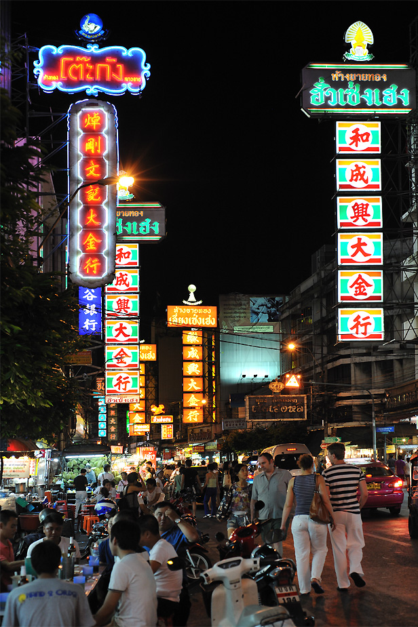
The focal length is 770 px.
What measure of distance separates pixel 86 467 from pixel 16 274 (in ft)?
108

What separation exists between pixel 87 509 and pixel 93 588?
42.5 ft

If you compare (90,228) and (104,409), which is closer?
(90,228)

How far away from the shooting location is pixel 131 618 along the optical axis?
5.95m

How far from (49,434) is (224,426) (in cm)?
4273

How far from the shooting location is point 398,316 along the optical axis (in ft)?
213

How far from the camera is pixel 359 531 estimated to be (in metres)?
10.7

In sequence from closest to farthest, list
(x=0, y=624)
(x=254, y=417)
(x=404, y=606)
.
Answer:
(x=0, y=624) < (x=404, y=606) < (x=254, y=417)

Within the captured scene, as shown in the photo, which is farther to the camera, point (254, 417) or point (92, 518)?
point (254, 417)

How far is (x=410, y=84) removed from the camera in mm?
32531

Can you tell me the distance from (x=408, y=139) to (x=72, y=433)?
25.9 m

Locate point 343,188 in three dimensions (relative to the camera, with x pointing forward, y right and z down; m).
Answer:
(29.73, 5.15, -4.80)

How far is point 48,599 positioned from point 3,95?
4.04 meters

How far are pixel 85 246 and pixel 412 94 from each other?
63.2ft

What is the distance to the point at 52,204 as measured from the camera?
21.8 m

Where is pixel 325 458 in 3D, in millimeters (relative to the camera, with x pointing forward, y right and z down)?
(41438, 6235, 7780)

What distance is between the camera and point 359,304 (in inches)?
1171

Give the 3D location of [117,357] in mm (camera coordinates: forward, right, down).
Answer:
(37938, -4477, 2164)

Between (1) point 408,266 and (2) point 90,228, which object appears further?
(1) point 408,266

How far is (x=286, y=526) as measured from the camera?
10.9 m

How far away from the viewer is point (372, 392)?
227ft

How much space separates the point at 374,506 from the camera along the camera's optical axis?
22.0 metres

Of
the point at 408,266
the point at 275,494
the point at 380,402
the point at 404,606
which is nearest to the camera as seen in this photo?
the point at 404,606
